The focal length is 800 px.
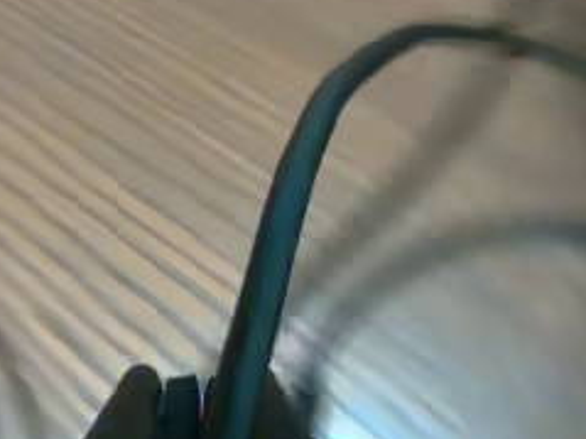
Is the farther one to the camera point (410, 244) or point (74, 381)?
point (74, 381)

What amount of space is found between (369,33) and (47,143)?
0.113 meters

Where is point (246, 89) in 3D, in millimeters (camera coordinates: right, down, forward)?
(-15, -40, 243)

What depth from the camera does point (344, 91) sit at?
0.762 ft

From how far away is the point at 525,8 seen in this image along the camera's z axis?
22.1cm

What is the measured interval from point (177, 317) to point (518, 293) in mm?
99

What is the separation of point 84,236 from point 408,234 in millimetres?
104

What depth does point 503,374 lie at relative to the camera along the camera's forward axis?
222 mm

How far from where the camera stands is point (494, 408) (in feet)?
0.729

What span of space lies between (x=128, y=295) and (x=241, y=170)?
0.054 metres

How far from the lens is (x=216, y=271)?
244mm

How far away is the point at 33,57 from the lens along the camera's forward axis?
0.868 feet

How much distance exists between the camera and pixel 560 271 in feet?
0.716

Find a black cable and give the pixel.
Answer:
(275, 241)

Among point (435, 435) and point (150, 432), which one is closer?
point (150, 432)

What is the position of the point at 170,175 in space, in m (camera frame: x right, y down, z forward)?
(-0.039, -0.014, 0.249)

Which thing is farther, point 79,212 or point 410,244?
point 79,212

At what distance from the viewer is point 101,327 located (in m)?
0.254
